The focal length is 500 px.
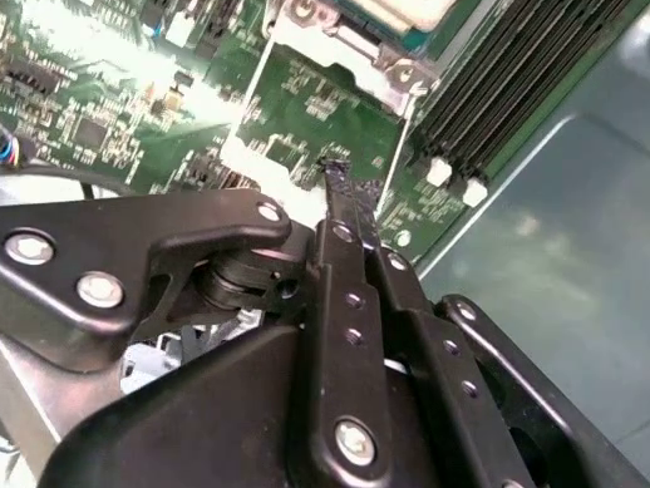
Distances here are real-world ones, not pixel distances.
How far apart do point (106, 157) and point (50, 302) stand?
159 mm

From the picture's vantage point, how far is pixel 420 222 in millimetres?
242

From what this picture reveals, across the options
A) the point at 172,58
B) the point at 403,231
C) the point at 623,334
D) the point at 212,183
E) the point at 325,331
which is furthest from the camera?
the point at 403,231

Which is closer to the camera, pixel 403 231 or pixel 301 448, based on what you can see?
pixel 301 448

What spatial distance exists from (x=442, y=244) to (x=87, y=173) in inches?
6.45

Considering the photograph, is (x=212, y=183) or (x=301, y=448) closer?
(x=301, y=448)

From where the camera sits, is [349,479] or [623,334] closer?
[349,479]

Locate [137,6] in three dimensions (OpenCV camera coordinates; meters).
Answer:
(-0.067, -0.085, 0.173)

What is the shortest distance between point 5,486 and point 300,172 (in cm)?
17.6

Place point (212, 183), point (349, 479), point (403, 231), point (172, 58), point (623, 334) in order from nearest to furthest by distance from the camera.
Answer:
point (349, 479)
point (623, 334)
point (172, 58)
point (212, 183)
point (403, 231)

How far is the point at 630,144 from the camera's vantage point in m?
0.179

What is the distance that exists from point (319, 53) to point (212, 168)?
68 mm

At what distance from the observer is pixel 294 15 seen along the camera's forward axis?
0.176m

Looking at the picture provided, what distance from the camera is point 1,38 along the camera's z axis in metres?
0.174

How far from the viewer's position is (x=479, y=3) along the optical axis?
185 mm

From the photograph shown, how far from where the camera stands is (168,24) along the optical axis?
0.166 metres

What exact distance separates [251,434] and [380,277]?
0.062 metres

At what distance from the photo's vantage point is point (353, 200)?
0.152m

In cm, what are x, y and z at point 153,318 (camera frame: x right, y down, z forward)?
(-3.3, 1.4, 9.5)

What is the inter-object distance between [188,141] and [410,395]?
0.154 meters

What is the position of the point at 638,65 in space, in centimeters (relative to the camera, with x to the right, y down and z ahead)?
(11.7, -6.7, 19.0)

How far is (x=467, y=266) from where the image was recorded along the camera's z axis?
8.91 inches

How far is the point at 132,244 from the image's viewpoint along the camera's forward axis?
0.081 meters
